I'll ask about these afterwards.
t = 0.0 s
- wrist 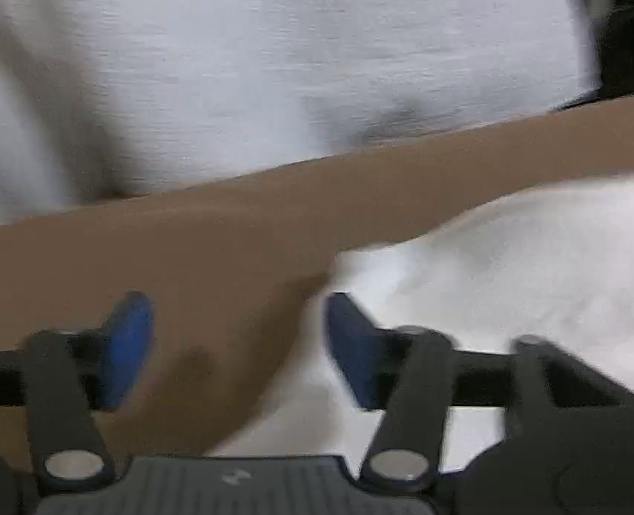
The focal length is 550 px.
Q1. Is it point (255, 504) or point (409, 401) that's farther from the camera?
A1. Point (409, 401)

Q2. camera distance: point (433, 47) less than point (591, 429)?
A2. No

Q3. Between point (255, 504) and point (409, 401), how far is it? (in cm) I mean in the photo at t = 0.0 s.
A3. Approximately 3.4 centimeters

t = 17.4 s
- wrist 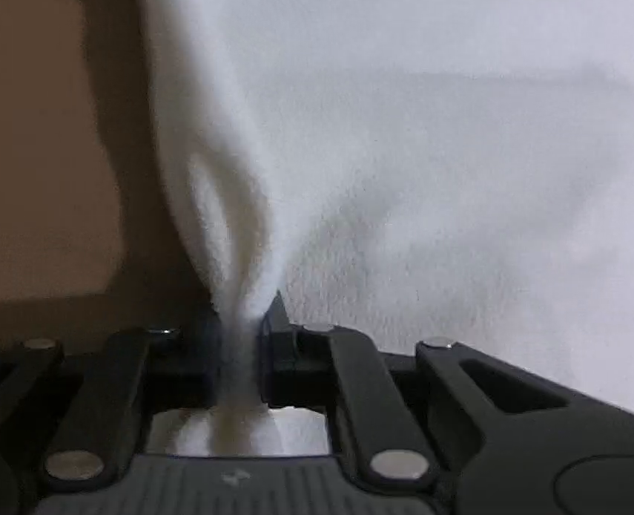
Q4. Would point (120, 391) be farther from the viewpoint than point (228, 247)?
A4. No

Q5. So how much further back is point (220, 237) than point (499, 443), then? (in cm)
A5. Approximately 7.2 centimeters

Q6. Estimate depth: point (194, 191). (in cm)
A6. Approximately 14.5 centimeters

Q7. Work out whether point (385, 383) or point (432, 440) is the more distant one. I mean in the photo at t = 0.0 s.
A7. Point (385, 383)

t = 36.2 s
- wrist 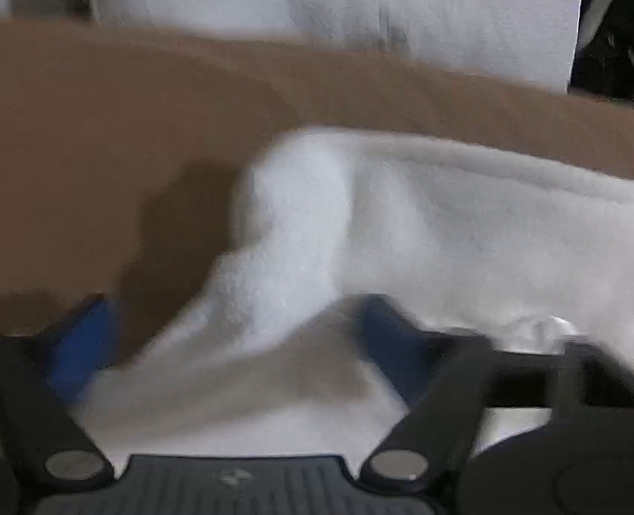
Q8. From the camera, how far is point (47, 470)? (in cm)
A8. Approximately 6.0 centimeters

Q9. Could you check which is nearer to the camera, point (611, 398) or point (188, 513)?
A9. Point (188, 513)

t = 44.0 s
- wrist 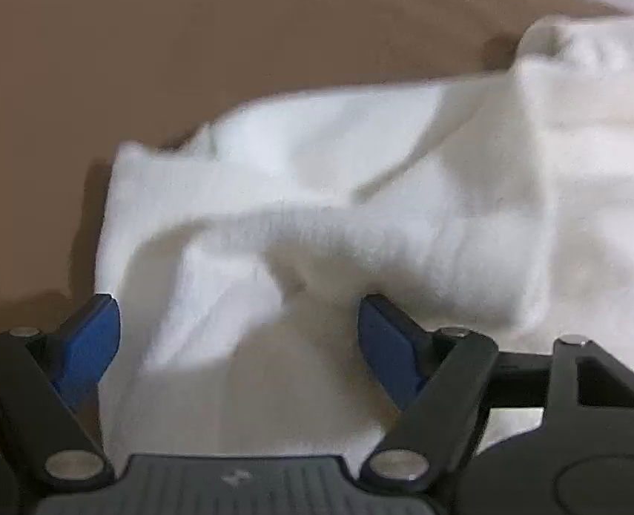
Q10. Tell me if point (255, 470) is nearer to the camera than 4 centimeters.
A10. No

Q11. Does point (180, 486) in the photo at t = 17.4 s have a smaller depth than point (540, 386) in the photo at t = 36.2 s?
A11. Yes

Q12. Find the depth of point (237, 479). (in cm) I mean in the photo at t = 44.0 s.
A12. Approximately 6.4 centimeters

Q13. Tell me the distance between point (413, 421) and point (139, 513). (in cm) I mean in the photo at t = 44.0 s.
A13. Approximately 4.2 centimeters

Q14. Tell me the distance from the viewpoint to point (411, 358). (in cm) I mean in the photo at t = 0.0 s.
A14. Approximately 10.2 centimeters

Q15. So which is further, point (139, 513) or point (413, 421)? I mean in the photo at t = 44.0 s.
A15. Point (413, 421)

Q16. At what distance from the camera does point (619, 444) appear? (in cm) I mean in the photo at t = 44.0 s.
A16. Approximately 6.6 centimeters

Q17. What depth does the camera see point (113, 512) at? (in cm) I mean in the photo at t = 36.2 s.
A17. Approximately 5.6 centimeters

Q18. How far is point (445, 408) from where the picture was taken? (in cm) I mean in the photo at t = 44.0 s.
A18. Approximately 8.3 centimeters

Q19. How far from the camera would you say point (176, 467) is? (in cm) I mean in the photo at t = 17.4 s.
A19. Approximately 6.5 centimeters

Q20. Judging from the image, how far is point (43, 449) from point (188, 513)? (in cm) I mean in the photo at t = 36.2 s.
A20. Approximately 2.2 centimeters

